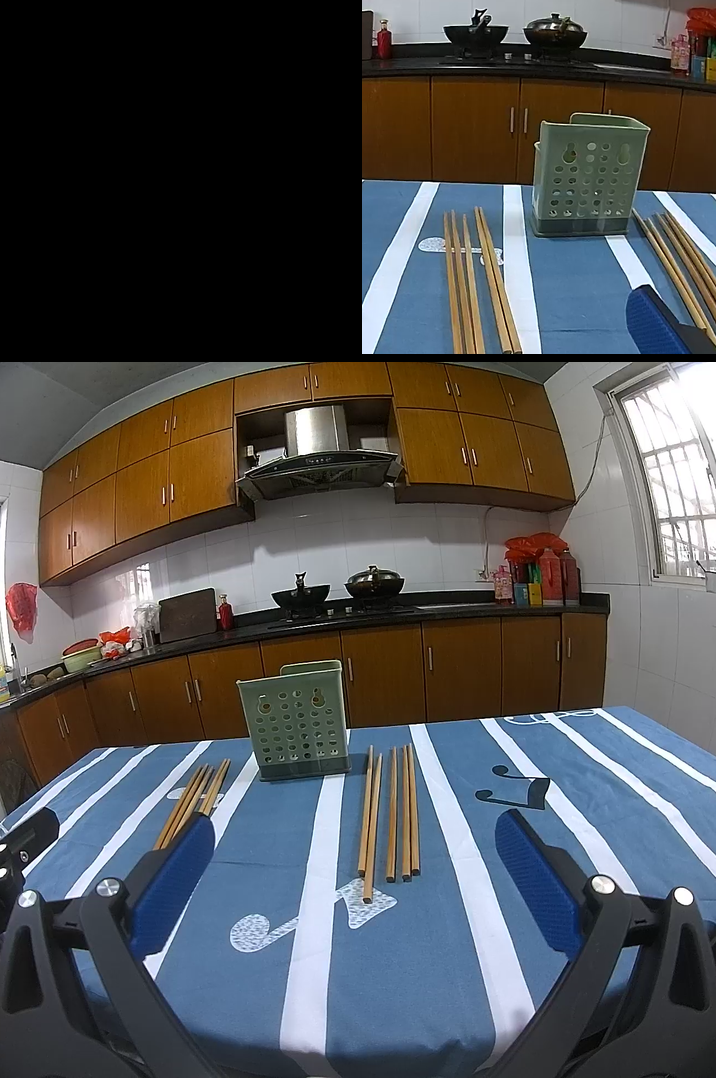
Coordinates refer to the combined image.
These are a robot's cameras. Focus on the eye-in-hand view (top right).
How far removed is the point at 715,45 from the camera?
199.6 centimetres

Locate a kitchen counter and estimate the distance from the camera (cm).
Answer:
[419, 70], 141.9 cm

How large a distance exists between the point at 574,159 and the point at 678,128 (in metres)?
1.472

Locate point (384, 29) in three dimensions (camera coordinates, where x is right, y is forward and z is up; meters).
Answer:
(-0.821, 1.765, 0.826)

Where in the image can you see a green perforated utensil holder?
[587, 182]

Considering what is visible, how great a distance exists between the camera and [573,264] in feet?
1.303

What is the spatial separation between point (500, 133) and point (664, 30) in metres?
1.342

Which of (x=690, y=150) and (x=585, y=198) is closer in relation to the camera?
(x=585, y=198)

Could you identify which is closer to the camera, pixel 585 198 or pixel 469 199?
pixel 585 198

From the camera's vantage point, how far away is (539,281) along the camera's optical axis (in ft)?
1.186

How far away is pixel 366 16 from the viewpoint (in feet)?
5.724

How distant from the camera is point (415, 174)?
157.2 cm

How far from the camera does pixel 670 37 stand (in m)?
2.127

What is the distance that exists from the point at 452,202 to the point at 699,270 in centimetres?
34.9

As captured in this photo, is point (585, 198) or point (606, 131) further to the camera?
point (585, 198)

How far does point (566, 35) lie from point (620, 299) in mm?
1545

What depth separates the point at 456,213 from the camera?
0.486 m

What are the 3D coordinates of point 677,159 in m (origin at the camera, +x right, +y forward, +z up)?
(0.714, 1.777, 0.088)

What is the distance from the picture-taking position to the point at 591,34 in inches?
80.58
